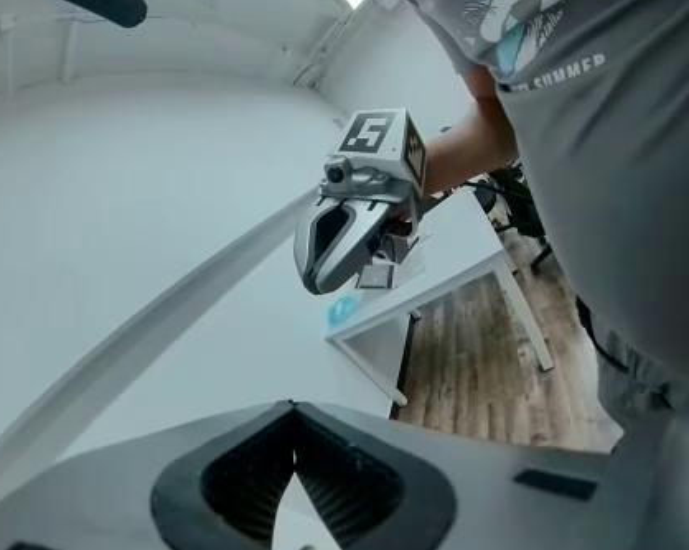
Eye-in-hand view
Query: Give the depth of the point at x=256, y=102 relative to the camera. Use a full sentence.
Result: The z-distance from the camera to the point at x=256, y=102 is 197.2 centimetres.
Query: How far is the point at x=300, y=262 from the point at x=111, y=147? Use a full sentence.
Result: The Euclidean distance from the point at x=300, y=262 to the point at x=111, y=147 measures 129.9 centimetres.
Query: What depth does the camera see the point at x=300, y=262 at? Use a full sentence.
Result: The camera sees the point at x=300, y=262 at a depth of 22.6 centimetres.
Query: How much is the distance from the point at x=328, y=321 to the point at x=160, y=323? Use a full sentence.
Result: The actual distance between the point at x=328, y=321 and the point at x=160, y=323 is close to 88.3 centimetres.
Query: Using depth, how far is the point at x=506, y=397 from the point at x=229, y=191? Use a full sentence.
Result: The Euclidean distance from the point at x=506, y=397 to the point at x=229, y=191 measures 174.3 centimetres.
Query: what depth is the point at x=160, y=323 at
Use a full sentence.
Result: The z-distance from the camera to the point at x=160, y=323 is 78.4 centimetres.
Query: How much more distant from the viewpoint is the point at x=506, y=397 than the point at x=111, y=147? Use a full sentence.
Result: The depth offset of the point at x=506, y=397 relative to the point at x=111, y=147 is 31.8 centimetres.
